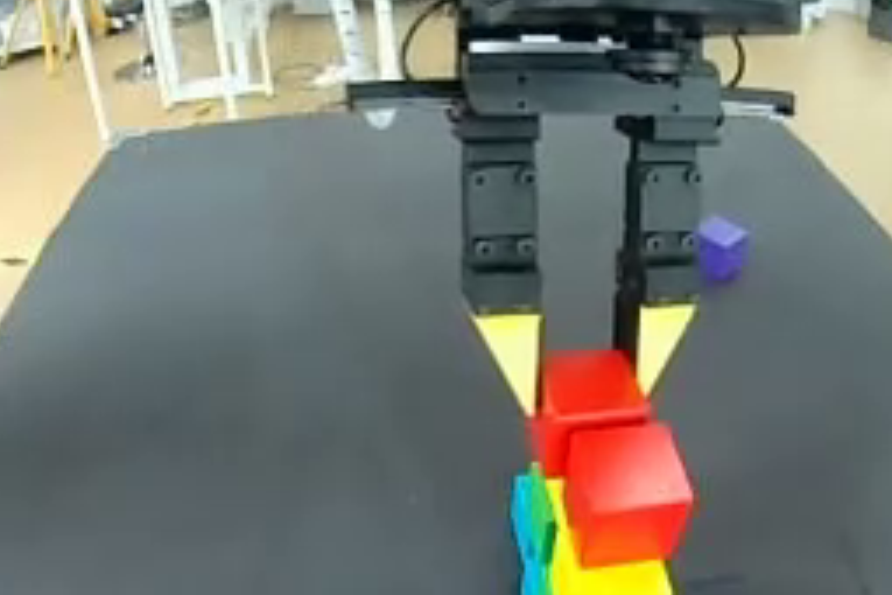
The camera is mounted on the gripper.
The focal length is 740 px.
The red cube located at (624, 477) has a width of 0.036 m.
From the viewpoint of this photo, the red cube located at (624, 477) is 0.203 m away.
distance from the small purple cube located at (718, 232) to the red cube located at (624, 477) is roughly 0.320 m
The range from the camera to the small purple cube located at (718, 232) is 0.465 m.
